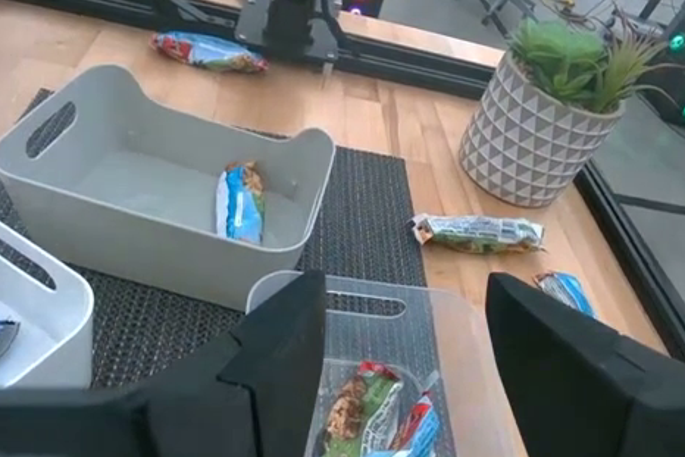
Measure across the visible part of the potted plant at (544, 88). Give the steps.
Real span ≈ 12.7 cm
Endpoints: (508, 51), (599, 143)
Apparent span = sqrt((599 - 508)^2 + (143 - 51)^2) = 129 px
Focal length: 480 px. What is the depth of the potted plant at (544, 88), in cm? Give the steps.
Distance from the camera = focal length * real span / apparent span = 480 * 12.7 / 129 = 47.3 cm
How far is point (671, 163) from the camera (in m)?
2.735
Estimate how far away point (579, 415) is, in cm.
6.9
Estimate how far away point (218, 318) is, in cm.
33.0
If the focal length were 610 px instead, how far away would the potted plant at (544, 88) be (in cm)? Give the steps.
Distance from the camera = focal length * real span / apparent span = 610 * 12.7 / 129 = 60.1 cm
